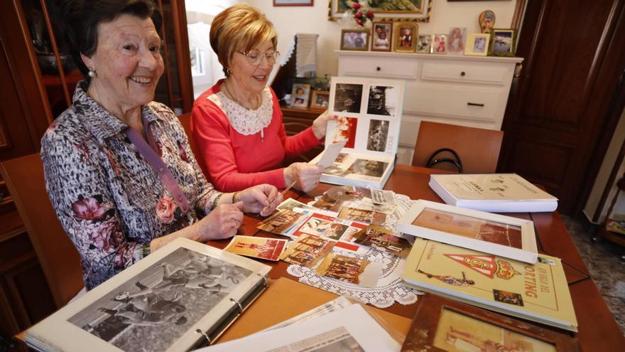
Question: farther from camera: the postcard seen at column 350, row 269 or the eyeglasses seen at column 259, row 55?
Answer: The eyeglasses.

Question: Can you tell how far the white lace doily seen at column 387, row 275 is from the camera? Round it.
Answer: 69 cm.

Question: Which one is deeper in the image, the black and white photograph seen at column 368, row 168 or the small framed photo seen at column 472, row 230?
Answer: The black and white photograph.

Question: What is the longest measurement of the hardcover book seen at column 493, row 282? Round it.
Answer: 29 cm.

